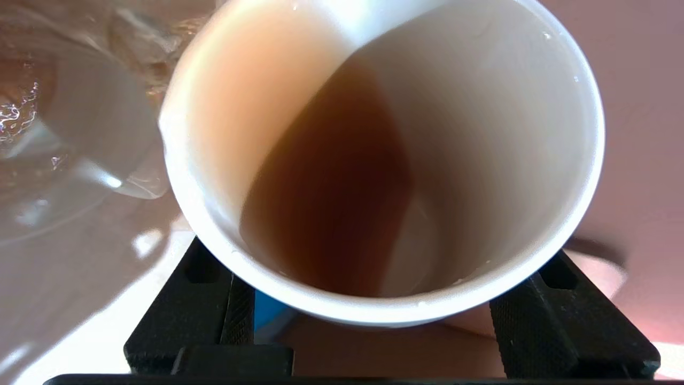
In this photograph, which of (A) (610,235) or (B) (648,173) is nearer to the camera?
(B) (648,173)

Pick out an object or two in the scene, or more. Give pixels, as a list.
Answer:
- cup (481, 133)

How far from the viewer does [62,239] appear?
0.551 ft

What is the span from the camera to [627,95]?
0.936 feet

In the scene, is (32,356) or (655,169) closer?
(32,356)

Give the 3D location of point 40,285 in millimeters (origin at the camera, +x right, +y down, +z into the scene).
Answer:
(-145, 42, 162)

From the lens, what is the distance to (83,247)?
0.17 m

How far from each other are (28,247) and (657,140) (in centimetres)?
45.3

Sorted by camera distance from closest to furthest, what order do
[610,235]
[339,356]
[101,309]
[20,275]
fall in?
[20,275]
[101,309]
[610,235]
[339,356]

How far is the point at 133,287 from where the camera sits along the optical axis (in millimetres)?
201

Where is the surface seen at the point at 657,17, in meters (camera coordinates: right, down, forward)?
(0.219, -0.125, 0.239)

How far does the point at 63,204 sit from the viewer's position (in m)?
0.17

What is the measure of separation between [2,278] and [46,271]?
0.01 metres

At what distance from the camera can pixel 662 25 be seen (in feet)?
0.79

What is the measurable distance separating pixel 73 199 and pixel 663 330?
2.435 feet

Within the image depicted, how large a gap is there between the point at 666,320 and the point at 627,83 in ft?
1.38

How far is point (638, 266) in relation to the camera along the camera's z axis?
436 mm

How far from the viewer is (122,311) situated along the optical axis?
7.71 inches
